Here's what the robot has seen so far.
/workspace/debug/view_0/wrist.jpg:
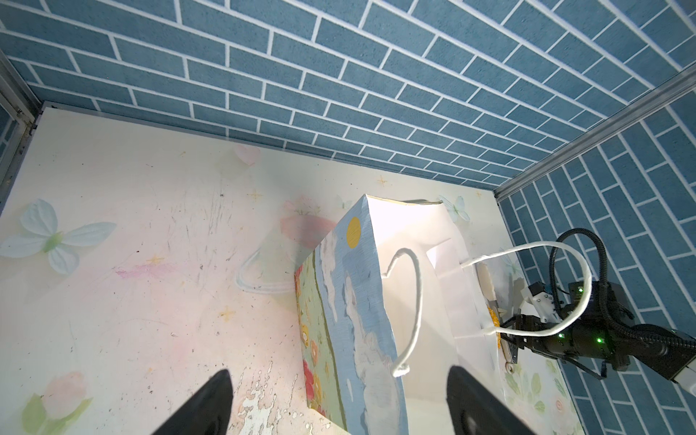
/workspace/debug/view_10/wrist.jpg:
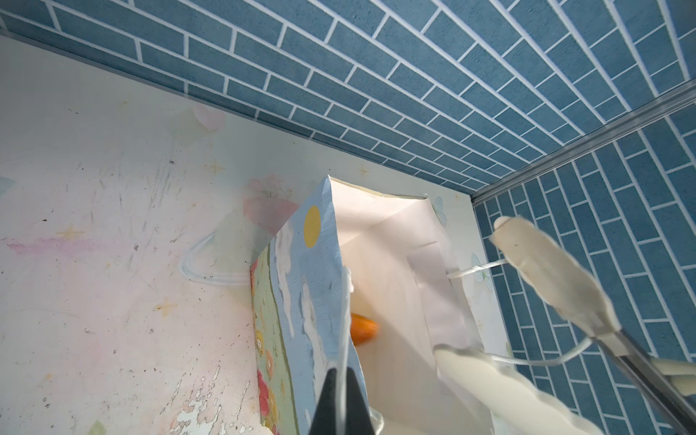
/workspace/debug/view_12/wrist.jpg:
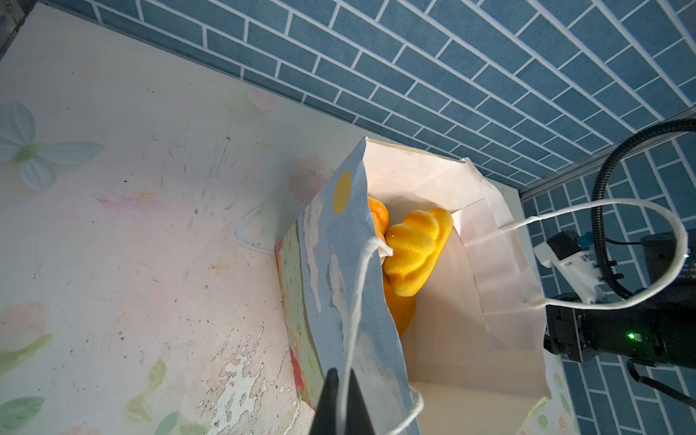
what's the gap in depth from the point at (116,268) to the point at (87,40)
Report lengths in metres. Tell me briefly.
Around 0.063 m, I think.

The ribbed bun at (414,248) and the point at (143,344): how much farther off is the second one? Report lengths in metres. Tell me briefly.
The point at (143,344) is 0.064 m farther back.

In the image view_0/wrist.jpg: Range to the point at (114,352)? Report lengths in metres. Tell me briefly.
Looks like 0.330 m.

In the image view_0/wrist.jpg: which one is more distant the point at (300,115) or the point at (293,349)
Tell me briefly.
That's the point at (300,115).

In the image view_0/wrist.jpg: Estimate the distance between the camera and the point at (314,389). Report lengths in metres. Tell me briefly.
0.363 m, roughly.

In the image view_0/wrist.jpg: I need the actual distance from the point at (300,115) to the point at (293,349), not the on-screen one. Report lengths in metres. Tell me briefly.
I'd say 0.422 m.

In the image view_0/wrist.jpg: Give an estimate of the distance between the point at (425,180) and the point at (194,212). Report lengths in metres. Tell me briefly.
Roughly 0.594 m.

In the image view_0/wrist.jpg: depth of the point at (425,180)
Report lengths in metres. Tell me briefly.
Estimated at 0.715 m.

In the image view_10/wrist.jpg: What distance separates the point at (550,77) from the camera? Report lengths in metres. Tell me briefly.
Estimated at 0.467 m.

